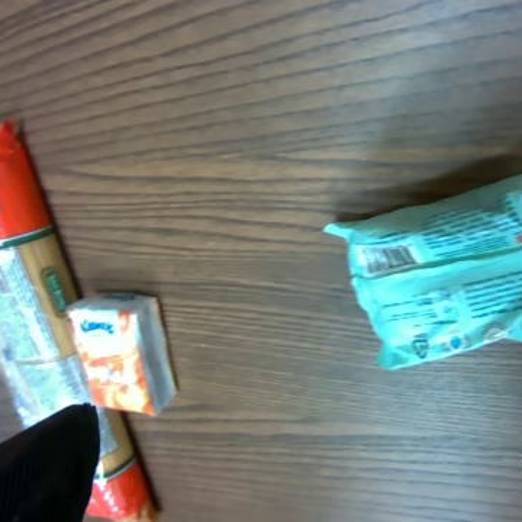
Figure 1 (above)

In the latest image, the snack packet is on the right.
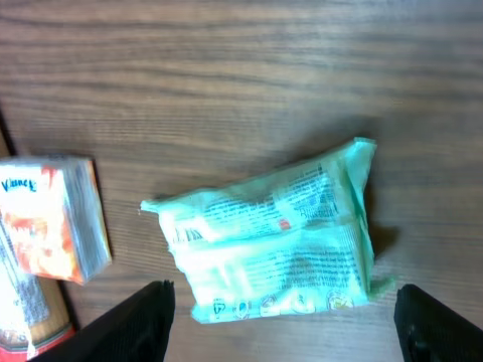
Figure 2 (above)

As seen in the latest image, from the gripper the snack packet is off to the left.
